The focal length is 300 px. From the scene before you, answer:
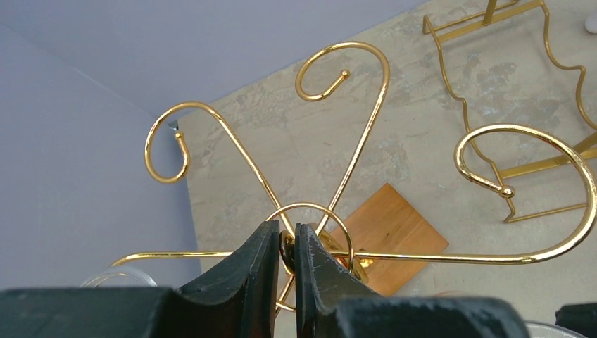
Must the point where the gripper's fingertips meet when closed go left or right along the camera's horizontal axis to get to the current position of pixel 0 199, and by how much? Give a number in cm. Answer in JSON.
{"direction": "left", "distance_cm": 30.7}

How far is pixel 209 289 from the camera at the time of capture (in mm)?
69

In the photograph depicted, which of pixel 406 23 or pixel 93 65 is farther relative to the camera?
pixel 406 23

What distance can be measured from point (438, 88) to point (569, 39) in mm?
194

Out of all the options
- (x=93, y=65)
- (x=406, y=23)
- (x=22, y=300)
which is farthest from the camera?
(x=406, y=23)

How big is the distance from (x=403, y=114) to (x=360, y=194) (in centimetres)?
15.0

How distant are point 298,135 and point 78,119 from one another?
1.105 feet

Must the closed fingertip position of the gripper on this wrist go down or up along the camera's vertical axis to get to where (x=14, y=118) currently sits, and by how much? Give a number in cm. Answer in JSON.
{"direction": "up", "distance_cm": 8.7}

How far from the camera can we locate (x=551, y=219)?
394 millimetres

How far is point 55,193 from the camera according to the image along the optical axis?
0.37 meters

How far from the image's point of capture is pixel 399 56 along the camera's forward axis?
1.720 ft

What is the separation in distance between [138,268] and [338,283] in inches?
17.83

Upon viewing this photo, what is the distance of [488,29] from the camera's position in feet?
1.61

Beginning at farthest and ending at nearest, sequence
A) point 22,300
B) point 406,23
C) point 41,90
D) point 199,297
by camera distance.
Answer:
point 406,23 → point 41,90 → point 199,297 → point 22,300

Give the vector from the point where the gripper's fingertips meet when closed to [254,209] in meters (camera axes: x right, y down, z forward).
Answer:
(-0.076, 0.041, 0.375)

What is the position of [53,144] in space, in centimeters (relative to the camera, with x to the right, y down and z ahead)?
(-32.3, -3.6, 38.6)

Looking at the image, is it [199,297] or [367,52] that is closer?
[199,297]

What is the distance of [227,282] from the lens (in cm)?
7.6

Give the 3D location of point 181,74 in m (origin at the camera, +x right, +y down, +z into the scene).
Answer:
(-0.218, -0.173, 0.539)

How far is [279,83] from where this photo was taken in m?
0.58

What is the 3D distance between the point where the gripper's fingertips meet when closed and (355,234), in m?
0.31

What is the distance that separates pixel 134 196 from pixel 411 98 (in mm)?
477

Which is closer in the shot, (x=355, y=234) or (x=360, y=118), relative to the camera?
(x=355, y=234)

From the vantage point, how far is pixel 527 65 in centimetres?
45.7

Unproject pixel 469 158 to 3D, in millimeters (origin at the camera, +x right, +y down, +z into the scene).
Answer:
(246, -20, 446)

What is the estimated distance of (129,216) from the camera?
1.502 feet

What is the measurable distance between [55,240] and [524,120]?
0.64 meters
